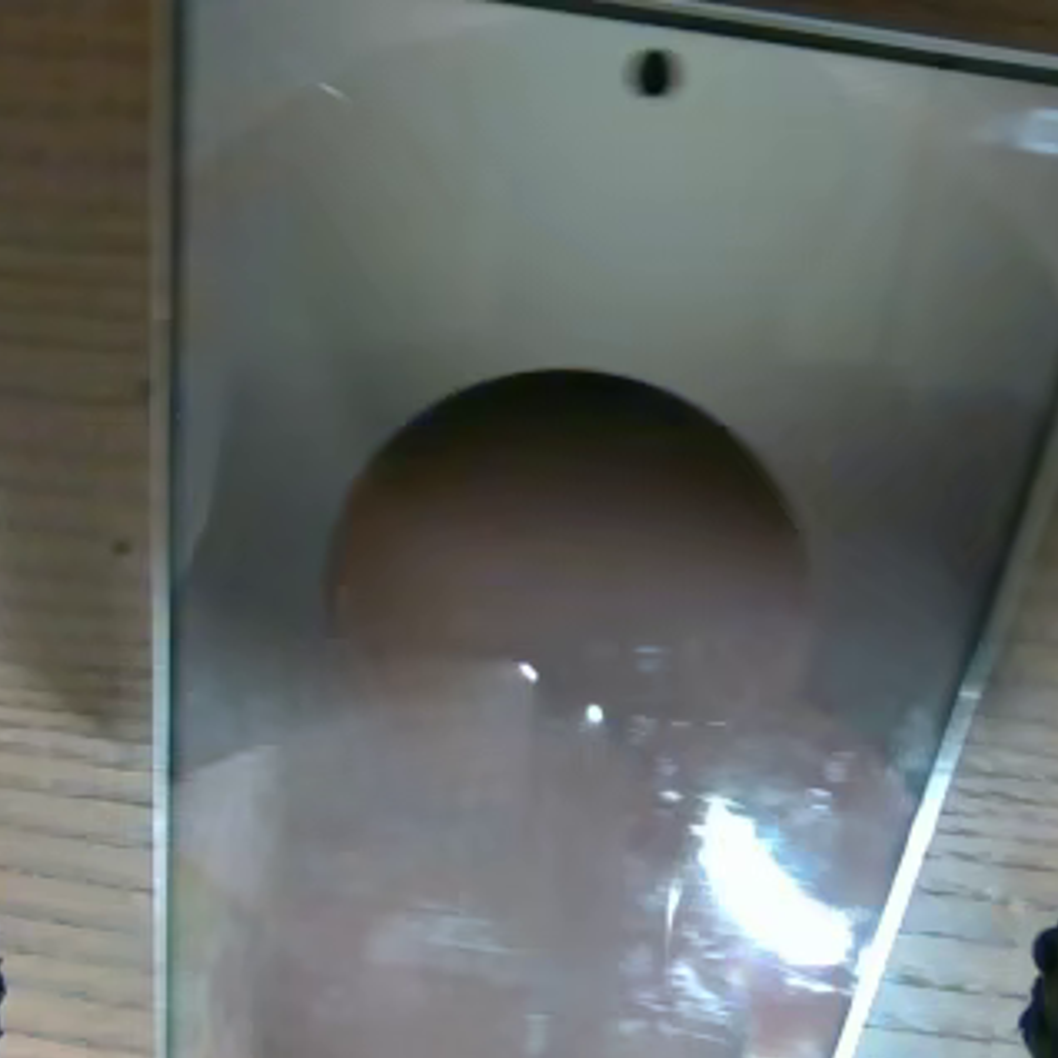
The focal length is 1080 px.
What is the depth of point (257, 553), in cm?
10.5
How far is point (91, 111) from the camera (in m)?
0.093
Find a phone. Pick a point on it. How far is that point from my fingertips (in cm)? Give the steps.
Where the fingertips would meet: at (509, 982), depth ~ 9.5 cm
Phone: at (650, 271), depth ~ 8.9 cm
Forward = object depth - fingertip depth = 8.9 - 9.5 = -0.6 cm
Right of the fingertips ~ 1.2 cm
Down from the fingertips ~ -6.1 cm
Distance = sqrt(forward**2 + right**2 + down**2) = sqrt((-0.6)**2 + 1.2**2 + (-6.1)**2) = 6.2 cm
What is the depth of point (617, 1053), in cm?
12.3
